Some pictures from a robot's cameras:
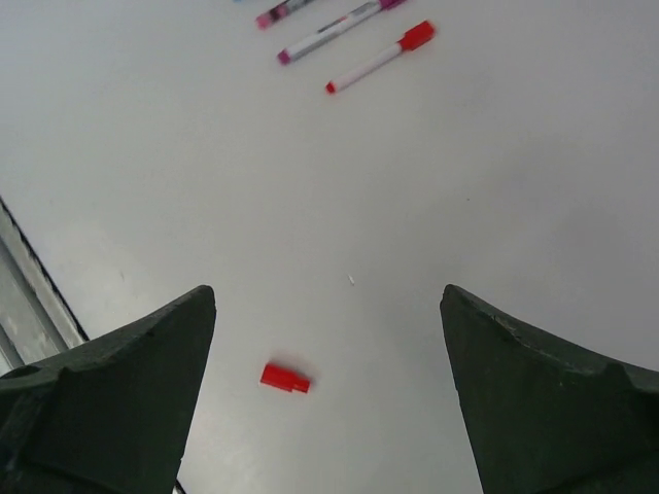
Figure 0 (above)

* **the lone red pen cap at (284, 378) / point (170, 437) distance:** 17.2 cm.
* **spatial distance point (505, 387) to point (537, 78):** 33.5 cm.
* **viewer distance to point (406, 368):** 29.1 cm.
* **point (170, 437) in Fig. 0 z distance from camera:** 10.8 cm.
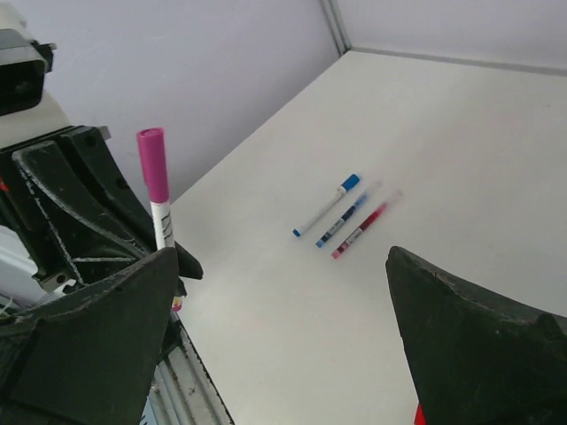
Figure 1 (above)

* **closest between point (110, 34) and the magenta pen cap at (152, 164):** The magenta pen cap at (152, 164).
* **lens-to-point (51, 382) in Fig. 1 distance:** 6.9 cm.
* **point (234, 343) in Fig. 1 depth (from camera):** 49.8 cm.
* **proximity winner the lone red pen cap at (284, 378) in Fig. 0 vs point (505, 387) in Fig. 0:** Point (505, 387) in Fig. 0.
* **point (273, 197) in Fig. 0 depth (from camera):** 31.1 cm.
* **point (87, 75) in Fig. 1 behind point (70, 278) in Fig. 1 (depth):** 43.2 cm.
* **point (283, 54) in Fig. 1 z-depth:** 87.3 cm.
